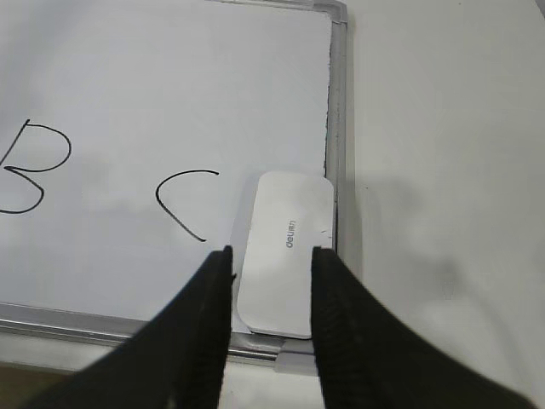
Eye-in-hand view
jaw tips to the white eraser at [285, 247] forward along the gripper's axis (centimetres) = 15.4
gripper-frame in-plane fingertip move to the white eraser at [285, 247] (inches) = right 0.5, then down 3.5
